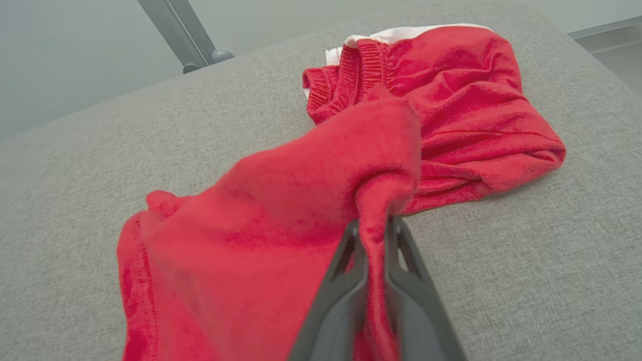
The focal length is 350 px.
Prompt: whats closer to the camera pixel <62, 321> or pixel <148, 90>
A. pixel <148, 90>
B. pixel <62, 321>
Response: B. pixel <62, 321>

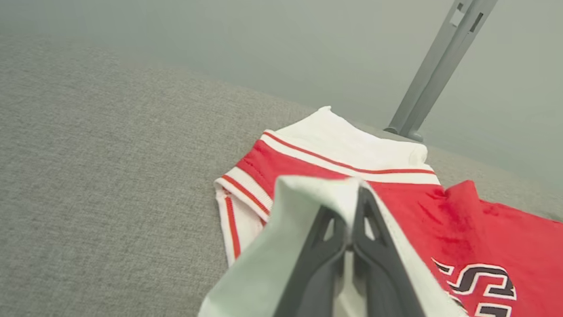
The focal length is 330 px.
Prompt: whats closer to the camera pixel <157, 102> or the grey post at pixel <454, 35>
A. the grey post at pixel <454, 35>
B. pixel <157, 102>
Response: B. pixel <157, 102>

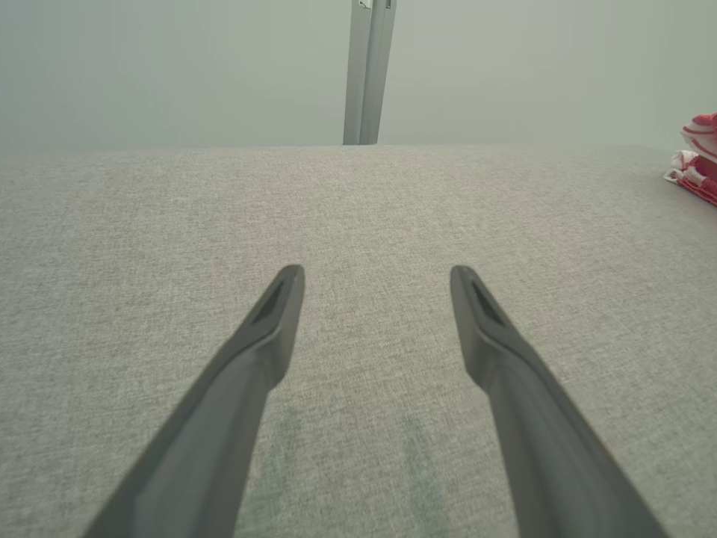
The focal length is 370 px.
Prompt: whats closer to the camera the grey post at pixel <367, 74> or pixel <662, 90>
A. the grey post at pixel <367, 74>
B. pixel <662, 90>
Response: A. the grey post at pixel <367, 74>

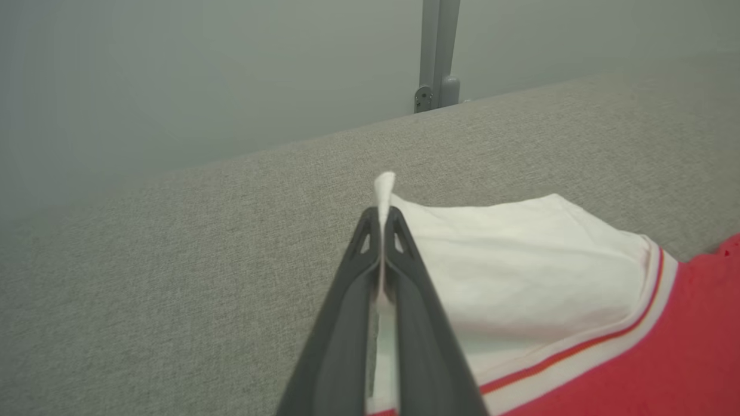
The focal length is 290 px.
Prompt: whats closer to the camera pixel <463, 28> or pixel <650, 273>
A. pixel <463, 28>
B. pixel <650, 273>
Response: B. pixel <650, 273>

